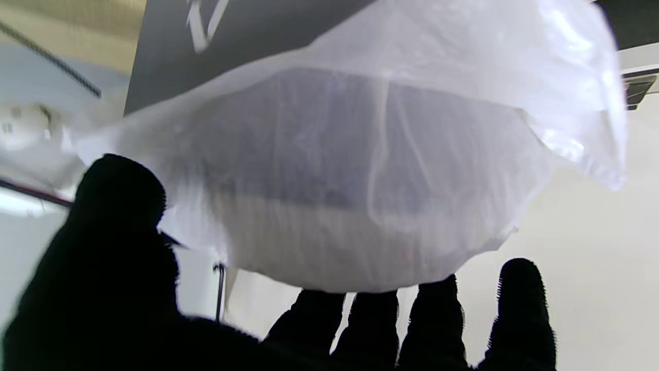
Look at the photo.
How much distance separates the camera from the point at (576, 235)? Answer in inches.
It's 11.4 in away.
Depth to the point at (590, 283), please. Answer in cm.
I'd estimate 27.7 cm.
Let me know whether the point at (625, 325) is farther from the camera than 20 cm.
yes
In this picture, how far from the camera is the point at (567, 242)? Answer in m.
Somewhere near 0.294 m.
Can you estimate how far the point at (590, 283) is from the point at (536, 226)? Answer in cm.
My estimate is 7.0 cm.
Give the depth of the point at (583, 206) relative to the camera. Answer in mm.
I'd estimate 287 mm.
